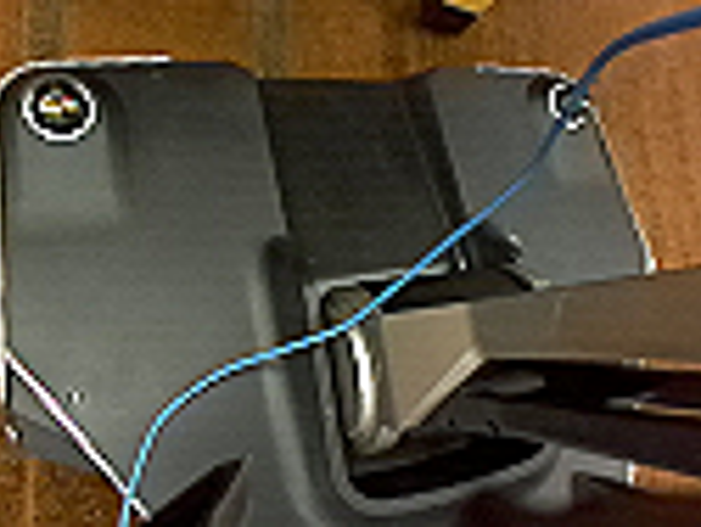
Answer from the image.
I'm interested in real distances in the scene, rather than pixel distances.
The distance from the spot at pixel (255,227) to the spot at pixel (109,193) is 0.118 metres.
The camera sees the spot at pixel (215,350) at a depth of 0.379 metres.
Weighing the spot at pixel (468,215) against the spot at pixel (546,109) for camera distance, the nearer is the spot at pixel (468,215).
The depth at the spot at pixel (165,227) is 0.400 metres.
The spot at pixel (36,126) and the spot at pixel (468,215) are 0.397 metres apart.
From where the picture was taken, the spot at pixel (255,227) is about 0.421 metres away.
